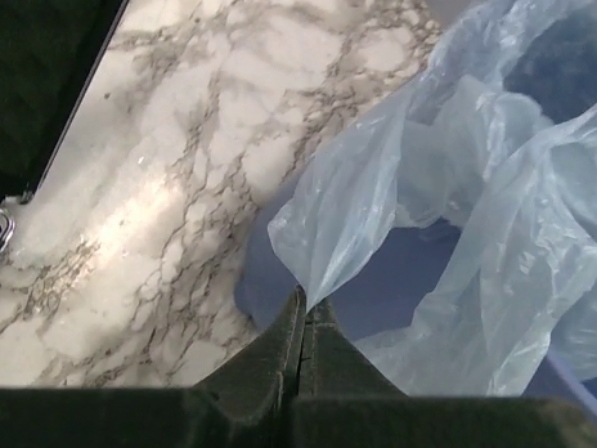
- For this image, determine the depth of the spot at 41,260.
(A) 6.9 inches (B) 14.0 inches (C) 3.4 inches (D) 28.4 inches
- B
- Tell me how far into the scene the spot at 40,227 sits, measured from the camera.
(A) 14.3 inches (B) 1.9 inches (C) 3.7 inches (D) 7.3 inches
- A
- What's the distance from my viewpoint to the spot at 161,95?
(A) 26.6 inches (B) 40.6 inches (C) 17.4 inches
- C
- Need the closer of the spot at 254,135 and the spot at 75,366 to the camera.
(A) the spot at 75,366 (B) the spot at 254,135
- A
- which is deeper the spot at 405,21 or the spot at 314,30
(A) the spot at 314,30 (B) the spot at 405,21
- B
